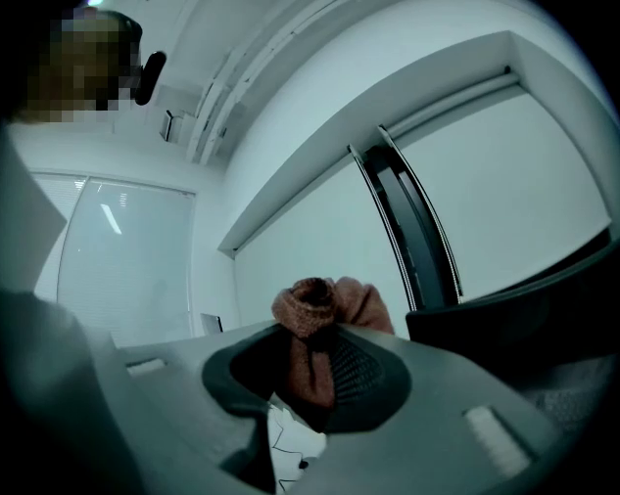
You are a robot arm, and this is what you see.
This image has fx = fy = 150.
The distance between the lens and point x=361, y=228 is 19 inches.
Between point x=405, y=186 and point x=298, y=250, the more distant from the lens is point x=298, y=250.
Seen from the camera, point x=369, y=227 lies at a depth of 19 inches.
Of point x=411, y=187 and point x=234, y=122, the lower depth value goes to point x=411, y=187.
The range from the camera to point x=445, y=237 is 14 inches.
